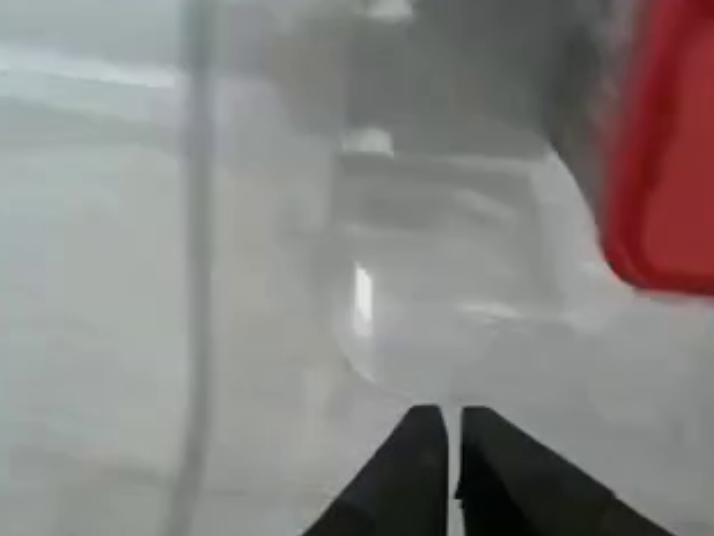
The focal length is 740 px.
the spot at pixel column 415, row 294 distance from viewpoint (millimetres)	204
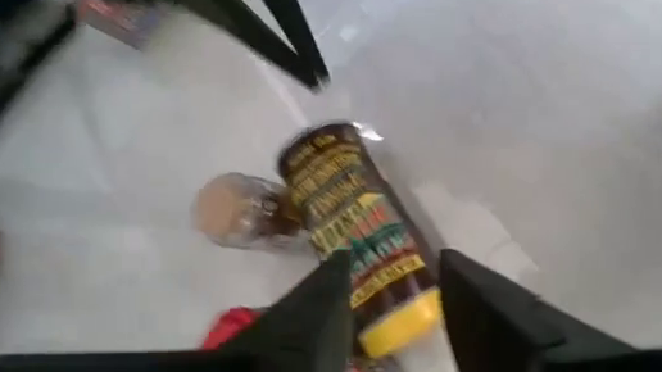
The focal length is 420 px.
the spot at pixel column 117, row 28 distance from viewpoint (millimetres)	355
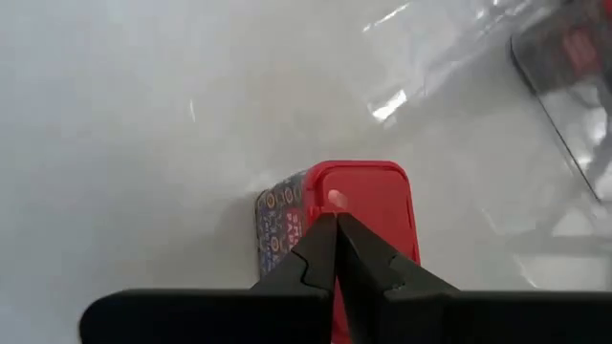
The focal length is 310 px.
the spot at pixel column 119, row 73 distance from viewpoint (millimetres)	151
